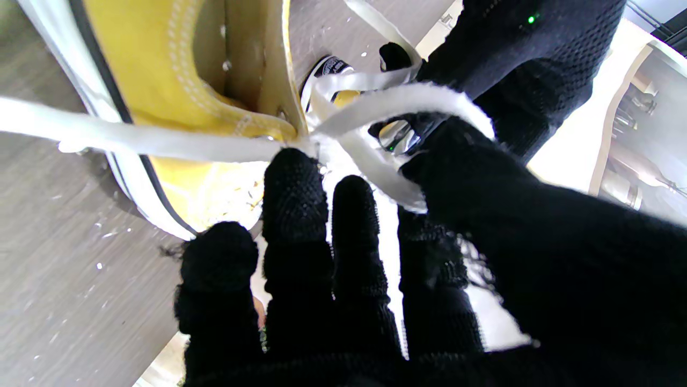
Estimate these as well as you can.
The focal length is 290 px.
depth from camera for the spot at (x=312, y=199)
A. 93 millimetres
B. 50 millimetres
A
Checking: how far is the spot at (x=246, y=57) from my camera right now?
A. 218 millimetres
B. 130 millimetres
B
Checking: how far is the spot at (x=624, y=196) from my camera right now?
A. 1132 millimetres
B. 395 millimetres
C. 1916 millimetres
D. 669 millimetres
D
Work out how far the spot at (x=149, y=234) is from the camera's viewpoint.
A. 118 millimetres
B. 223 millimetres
B
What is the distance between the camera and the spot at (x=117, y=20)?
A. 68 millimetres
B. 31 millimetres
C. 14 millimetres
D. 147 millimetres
A
